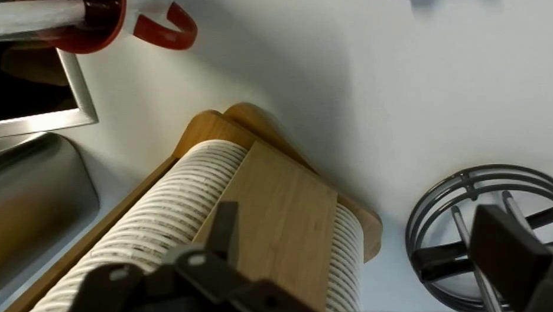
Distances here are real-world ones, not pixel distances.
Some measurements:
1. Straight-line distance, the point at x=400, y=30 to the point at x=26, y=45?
It comes to 37.6 cm.
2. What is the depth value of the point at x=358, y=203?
I'd say 42.2 cm.
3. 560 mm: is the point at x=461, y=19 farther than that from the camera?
No
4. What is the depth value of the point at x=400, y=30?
Estimated at 38.3 cm.
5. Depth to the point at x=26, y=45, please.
Depth: 45.6 cm.
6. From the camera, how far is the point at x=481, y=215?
The point at x=481, y=215 sits about 15.2 cm away.
